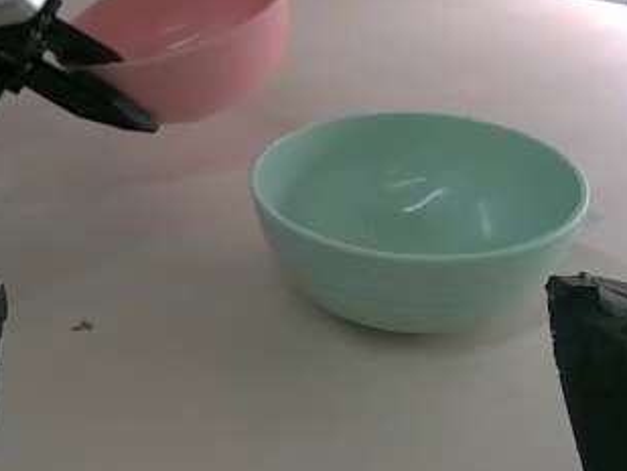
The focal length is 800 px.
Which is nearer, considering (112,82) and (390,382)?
(390,382)

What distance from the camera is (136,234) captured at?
0.383m

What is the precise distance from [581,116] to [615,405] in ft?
1.522

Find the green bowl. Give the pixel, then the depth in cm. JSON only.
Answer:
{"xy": [419, 220], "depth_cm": 38.7}

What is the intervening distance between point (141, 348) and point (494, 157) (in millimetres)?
186

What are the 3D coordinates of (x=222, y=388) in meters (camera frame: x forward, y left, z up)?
(0.294, 0.034, -0.056)

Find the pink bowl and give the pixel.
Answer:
(185,39)

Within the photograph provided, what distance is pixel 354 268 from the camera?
28.8 cm

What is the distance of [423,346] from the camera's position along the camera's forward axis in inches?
12.56

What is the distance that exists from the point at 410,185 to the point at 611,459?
12.15 inches

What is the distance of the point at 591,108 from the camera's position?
534 mm

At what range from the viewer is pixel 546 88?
0.566 m

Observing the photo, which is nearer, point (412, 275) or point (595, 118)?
point (412, 275)

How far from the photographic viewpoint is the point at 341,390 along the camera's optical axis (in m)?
0.295

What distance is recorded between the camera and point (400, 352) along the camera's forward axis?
1.033 feet

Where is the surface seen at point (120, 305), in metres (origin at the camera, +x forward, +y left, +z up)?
(0.336, 0.083, -0.030)

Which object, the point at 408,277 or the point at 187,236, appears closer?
the point at 408,277

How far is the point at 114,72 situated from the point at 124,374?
0.615 feet

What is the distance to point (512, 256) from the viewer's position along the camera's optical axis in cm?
28.5
